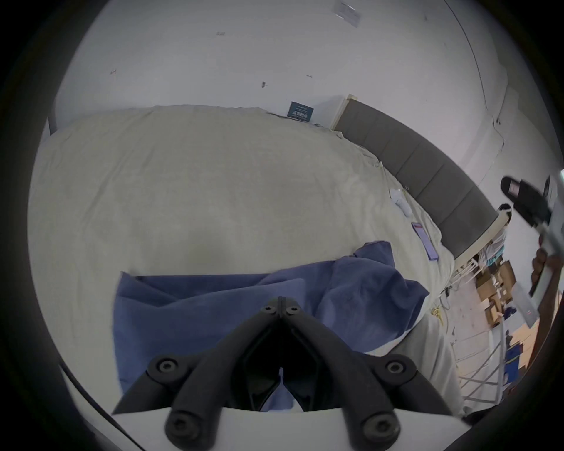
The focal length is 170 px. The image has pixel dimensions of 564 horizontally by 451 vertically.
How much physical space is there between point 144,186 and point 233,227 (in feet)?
0.617

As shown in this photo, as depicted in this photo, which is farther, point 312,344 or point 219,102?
point 219,102

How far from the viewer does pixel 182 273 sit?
0.577ft

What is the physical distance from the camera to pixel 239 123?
1.803 ft

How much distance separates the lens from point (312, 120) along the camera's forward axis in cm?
105.8

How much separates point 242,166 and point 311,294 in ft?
0.976

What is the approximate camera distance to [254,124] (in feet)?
1.940

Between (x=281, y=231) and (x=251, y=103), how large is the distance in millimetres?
982

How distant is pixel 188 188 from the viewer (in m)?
0.261

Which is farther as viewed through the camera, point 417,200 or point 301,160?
point 417,200

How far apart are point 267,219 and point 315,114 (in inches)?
44.42

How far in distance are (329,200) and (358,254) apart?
0.519ft

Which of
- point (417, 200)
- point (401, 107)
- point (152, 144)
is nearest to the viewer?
point (152, 144)

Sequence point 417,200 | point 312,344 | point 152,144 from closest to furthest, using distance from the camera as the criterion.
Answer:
point 312,344 < point 152,144 < point 417,200

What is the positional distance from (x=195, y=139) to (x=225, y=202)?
0.876ft

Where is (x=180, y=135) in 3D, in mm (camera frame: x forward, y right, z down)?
(368, -290, -257)

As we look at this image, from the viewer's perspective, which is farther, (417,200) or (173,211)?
(417,200)

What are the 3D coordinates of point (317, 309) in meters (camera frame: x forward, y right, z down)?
(0.194, 0.046, 0.108)

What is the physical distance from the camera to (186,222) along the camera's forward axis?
0.725 ft

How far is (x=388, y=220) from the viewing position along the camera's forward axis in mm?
441

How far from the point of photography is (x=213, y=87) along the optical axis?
0.688 m

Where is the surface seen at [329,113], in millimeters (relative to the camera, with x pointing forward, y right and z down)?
(1042, 357, -850)

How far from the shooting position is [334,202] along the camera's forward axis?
15.34 inches
